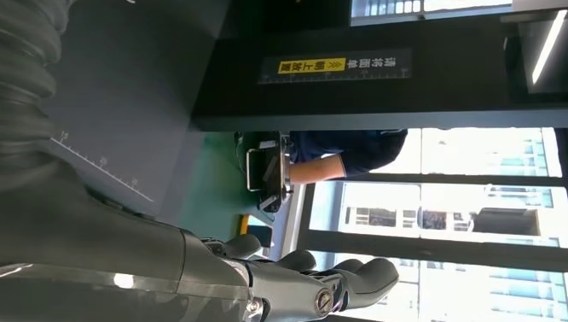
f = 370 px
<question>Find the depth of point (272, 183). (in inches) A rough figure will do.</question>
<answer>29 inches</answer>
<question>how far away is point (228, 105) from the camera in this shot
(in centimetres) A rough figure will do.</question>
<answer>49 centimetres</answer>
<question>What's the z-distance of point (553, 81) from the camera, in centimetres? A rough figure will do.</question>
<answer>38 centimetres</answer>
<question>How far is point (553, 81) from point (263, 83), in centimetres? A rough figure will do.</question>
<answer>34 centimetres</answer>
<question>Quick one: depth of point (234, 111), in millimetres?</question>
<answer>488 millimetres</answer>
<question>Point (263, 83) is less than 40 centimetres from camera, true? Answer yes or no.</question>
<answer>no</answer>
